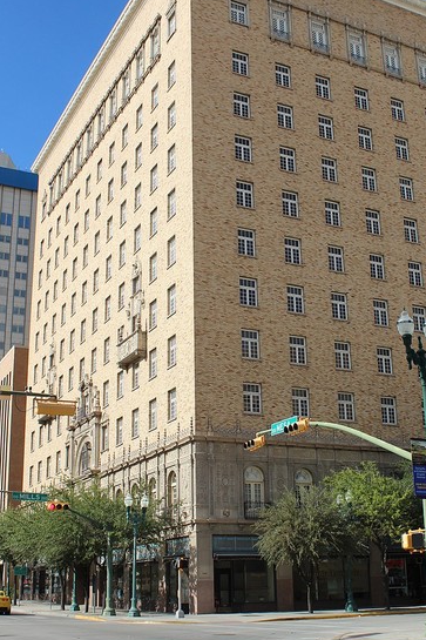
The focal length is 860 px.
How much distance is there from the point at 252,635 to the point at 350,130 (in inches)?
1496

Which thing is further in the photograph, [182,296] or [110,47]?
[110,47]

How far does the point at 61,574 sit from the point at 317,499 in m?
21.5

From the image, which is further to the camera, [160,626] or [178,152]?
[178,152]

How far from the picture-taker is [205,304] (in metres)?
47.5

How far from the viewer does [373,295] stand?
2099 inches

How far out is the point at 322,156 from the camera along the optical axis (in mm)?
54878

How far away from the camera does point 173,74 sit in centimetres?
5532

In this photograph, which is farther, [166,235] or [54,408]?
[166,235]

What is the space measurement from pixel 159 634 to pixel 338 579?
20.6 meters

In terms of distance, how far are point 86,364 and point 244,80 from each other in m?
24.9

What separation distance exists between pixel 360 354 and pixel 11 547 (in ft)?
92.2

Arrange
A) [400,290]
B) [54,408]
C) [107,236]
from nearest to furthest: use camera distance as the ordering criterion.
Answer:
[54,408] → [400,290] → [107,236]

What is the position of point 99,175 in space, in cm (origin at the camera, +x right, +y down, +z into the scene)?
(-910, -1156, 6924)

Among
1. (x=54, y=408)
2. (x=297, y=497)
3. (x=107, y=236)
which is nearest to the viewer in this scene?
(x=54, y=408)

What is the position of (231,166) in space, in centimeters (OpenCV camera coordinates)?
(112, -916, 5118)

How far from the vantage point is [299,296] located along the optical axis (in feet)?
167

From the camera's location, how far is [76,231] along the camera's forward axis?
73.5 meters

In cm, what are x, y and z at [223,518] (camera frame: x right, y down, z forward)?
(55, 1020, 4429)

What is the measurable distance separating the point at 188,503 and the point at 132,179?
2542 cm

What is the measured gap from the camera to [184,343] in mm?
47657

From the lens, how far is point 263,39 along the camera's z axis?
55479mm

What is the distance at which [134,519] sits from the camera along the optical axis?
140ft
